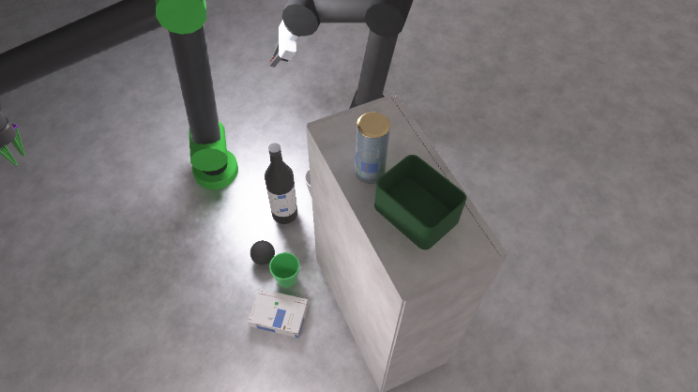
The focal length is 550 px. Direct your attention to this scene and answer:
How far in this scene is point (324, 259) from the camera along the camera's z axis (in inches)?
54.59

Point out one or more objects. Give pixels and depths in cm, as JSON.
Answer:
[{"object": "bin", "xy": [419, 200], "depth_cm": 94.9}, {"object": "bottle", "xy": [280, 188], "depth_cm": 141.6}, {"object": "can", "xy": [371, 146], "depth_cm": 87.9}, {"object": "ball", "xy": [262, 252], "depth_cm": 144.6}]

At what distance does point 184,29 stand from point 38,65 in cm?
32.2

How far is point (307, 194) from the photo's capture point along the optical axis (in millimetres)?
1624

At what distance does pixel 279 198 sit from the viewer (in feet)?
4.774

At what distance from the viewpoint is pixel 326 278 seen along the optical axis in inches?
57.66

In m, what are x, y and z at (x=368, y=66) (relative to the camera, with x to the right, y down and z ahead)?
(0.051, -0.348, 1.484)

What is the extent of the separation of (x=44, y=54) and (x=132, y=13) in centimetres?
21.4

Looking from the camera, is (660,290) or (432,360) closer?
(432,360)

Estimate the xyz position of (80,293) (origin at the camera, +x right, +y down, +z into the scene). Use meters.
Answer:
(-0.710, 0.257, 1.442)

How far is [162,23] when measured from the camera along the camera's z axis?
44.75 inches

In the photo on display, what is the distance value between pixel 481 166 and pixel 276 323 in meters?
0.781

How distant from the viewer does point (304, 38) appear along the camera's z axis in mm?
1996

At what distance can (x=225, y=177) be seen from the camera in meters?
1.611

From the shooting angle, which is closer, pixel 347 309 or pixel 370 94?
pixel 347 309

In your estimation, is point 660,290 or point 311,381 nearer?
point 311,381

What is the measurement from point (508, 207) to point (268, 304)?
740mm

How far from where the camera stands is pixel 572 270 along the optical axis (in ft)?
4.924
